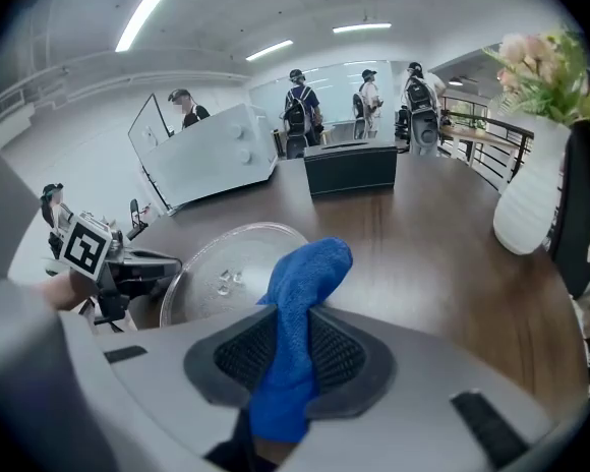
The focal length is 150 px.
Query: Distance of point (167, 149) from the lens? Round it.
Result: 39 centimeters
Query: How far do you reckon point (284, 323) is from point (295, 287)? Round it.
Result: 3 centimeters
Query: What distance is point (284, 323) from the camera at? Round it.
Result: 10 centimeters
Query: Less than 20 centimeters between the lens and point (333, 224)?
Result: No
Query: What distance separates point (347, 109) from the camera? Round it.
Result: 337 centimeters
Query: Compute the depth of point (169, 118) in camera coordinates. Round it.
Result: 211 centimeters
